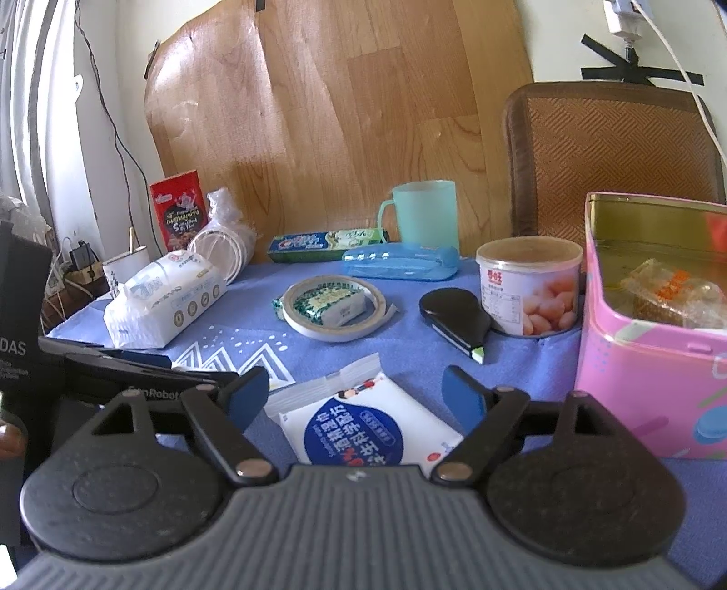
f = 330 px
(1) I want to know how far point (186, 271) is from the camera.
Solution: ~15.0 inches
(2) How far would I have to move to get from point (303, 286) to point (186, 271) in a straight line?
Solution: ~6.7 inches
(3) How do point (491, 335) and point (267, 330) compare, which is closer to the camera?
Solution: point (491, 335)
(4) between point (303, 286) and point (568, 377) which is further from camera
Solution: point (303, 286)
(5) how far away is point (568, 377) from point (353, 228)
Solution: ~17.4 inches
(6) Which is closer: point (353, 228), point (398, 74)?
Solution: point (398, 74)
